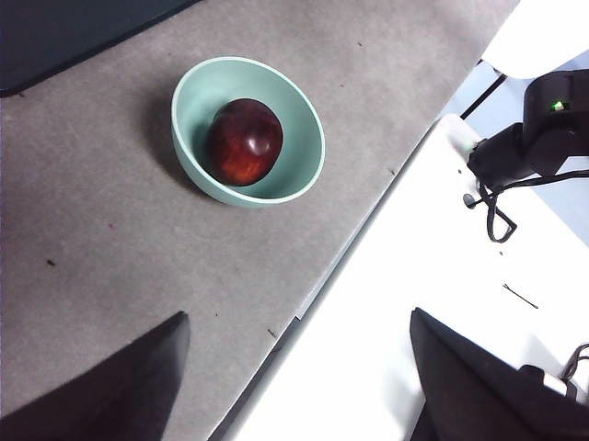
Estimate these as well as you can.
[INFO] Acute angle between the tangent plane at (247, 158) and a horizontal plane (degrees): 51
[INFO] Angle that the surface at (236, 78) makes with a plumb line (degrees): 15
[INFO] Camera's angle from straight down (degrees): 34
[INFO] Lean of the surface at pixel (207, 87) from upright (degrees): 18
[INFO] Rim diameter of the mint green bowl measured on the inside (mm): 112
